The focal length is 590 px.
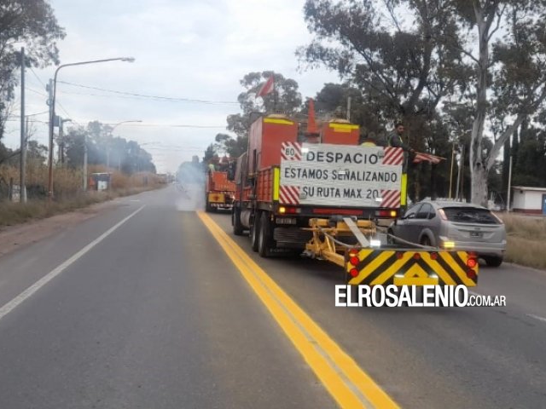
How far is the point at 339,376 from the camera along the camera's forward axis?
499 centimetres

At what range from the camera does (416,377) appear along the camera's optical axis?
502 centimetres

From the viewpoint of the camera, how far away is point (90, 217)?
25521mm

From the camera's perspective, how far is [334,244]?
9.73 m

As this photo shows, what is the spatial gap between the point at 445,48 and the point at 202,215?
523 inches

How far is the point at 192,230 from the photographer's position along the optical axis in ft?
63.7

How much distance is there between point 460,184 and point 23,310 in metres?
55.8

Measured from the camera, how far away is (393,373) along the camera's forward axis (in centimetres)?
510

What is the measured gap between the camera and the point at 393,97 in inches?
1160

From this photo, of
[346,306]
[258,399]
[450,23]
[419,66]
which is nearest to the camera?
[258,399]

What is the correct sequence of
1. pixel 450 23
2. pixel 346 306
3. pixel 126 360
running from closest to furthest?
pixel 126 360, pixel 346 306, pixel 450 23

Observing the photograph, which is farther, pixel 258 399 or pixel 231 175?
pixel 231 175

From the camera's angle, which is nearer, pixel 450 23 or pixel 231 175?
pixel 231 175

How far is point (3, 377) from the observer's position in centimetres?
488

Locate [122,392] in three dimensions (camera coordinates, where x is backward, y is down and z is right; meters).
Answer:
(-4.58, 1.45, -1.16)

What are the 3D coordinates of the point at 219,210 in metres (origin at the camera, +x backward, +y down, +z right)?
(-33.69, 0.36, -3.02)

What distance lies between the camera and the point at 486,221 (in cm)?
1290

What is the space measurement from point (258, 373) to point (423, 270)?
3.28m

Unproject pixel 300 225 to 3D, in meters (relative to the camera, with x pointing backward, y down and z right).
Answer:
(-11.62, 0.41, 0.54)

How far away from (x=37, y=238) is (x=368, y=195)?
9941 mm

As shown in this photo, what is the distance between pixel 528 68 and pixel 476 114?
9.16 feet

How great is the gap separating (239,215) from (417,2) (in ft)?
42.6

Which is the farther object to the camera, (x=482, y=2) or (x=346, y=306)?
(x=482, y=2)
